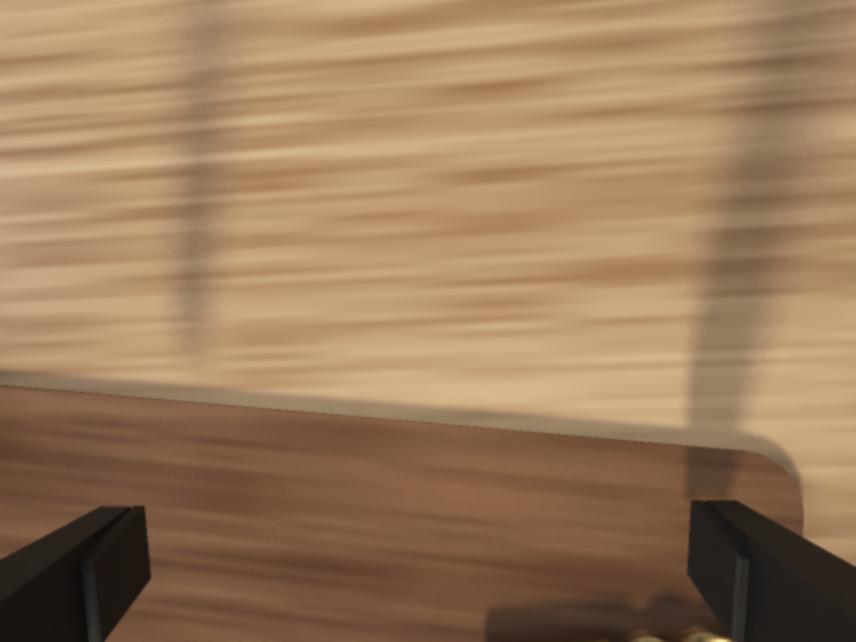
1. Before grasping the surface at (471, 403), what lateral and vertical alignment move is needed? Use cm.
Correction is 1.2cm to the right and 2.2cm up.
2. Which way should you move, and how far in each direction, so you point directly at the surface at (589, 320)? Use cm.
Move 3.7cm to the right and 4.1cm up.
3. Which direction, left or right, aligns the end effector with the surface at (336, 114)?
Going by the photo, left.
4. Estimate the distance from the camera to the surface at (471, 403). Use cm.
The camera is 15.7cm from the surface at (471, 403).
